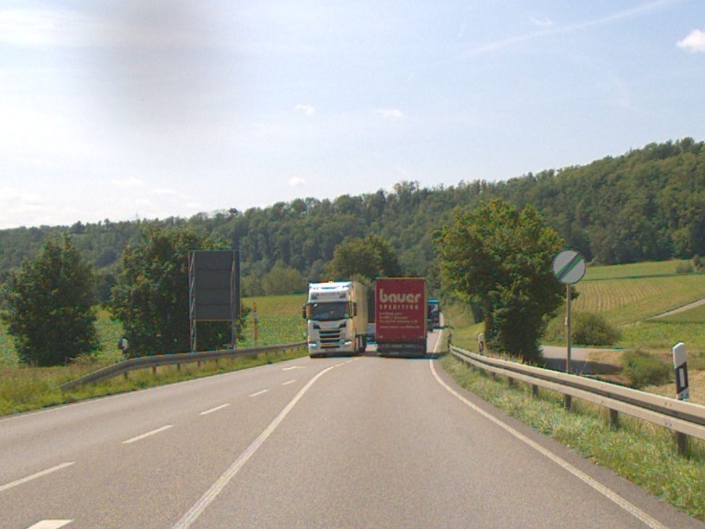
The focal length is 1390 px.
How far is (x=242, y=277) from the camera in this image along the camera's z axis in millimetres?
68828

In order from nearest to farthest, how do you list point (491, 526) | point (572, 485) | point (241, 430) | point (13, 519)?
point (491, 526) < point (13, 519) < point (572, 485) < point (241, 430)

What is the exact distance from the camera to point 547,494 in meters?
12.4

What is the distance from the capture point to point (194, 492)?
502 inches

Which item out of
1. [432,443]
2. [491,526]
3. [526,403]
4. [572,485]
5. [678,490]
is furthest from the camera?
[526,403]

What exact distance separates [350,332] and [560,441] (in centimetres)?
5850

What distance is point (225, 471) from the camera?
14.6 meters

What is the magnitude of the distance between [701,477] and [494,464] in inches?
131

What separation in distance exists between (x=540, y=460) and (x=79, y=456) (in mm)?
5522

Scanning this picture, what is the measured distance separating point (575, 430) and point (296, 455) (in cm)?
443

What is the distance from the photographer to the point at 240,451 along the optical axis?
17.0 metres

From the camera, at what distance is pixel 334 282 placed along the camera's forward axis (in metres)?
79.7

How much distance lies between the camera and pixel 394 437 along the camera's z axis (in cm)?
1895

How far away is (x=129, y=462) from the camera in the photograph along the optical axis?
1573cm

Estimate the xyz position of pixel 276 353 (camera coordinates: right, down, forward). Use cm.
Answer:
(-404, 454, 7523)

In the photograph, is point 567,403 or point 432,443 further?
point 567,403

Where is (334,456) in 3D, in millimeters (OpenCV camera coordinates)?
(-210, 2141, 16238)

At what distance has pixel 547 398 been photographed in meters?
25.7

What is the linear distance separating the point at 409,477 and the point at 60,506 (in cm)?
371

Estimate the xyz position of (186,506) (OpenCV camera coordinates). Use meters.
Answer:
(-1.41, 1.96, 11.84)

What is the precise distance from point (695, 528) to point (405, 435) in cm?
904

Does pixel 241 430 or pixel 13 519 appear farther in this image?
pixel 241 430

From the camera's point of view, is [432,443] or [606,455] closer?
[606,455]
